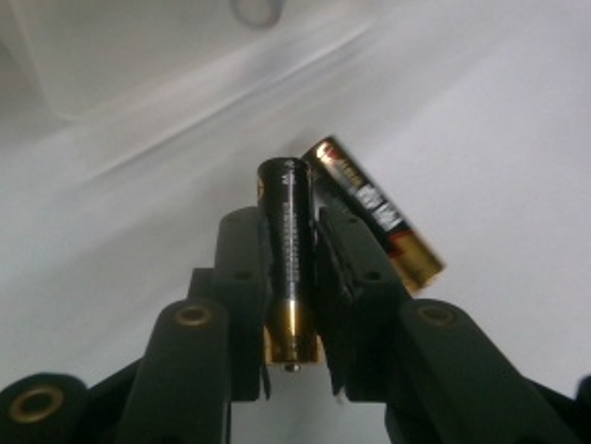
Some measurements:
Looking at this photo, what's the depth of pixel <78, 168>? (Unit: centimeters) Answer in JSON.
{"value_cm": 11.5}
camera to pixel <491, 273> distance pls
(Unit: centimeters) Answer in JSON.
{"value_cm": 14.7}
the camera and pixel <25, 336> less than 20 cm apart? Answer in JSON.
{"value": true}
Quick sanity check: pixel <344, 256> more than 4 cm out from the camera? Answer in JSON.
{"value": true}
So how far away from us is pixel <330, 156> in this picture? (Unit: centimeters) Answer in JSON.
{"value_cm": 12.8}
